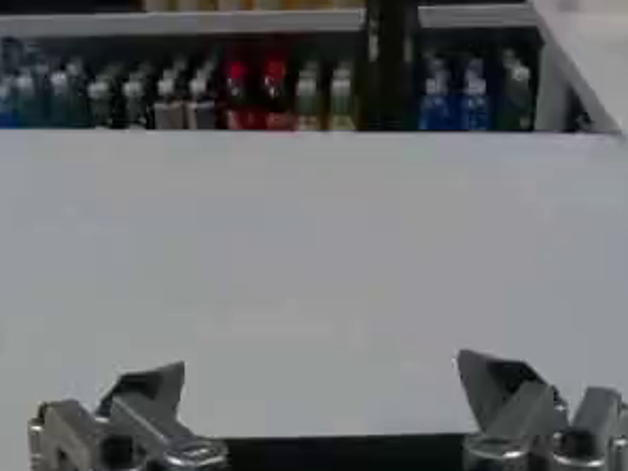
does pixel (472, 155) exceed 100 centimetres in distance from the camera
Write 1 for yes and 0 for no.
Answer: 0
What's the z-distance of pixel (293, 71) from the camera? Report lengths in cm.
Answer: 144.7 centimetres
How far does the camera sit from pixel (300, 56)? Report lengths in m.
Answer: 1.490 metres
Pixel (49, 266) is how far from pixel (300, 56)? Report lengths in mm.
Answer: 1115 millimetres
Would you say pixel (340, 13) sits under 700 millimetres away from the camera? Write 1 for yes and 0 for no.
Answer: 0
